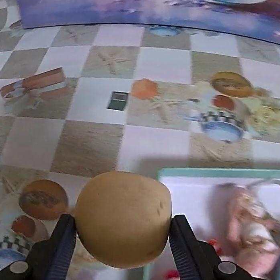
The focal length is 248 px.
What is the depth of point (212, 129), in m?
0.24
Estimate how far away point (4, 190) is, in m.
0.23
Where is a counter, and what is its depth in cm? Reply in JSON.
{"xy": [99, 129], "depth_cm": 25.3}
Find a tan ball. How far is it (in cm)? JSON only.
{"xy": [124, 220], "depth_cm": 10.7}
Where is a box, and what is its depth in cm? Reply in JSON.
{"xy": [268, 171], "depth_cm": 18.2}
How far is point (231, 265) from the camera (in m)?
0.07
